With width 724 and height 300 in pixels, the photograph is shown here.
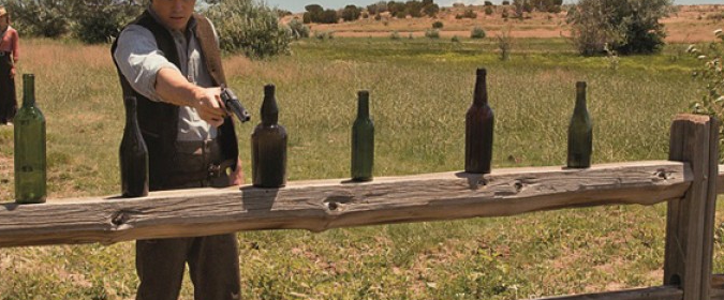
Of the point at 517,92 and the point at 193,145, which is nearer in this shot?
the point at 193,145

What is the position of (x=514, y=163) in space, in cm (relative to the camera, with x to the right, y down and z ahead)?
(180, 15, 958)

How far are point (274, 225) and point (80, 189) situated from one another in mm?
6169

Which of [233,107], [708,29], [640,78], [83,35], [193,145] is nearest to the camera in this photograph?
[233,107]

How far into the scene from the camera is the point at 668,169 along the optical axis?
2.93 m

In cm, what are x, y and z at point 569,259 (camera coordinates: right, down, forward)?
(155, 82, 610)

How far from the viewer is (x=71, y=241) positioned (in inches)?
87.4

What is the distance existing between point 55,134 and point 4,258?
19.2 ft

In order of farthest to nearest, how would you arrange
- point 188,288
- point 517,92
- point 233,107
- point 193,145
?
point 517,92
point 188,288
point 193,145
point 233,107

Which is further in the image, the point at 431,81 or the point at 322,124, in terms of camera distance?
the point at 431,81

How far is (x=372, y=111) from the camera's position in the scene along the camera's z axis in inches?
537

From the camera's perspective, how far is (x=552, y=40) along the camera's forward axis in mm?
50245

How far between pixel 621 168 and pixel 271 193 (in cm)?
129

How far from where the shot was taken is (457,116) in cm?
1344

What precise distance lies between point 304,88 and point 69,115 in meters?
5.81

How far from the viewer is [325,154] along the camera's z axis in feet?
33.0

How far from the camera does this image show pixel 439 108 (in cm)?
1422

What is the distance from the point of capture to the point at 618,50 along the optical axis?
3763 centimetres

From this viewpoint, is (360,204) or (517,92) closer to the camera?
(360,204)

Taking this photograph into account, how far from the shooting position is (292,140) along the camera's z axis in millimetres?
11056

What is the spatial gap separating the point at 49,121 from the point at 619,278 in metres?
9.93

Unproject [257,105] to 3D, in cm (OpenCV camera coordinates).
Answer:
(-179, -76, 1364)

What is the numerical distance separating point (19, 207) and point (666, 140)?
980 cm
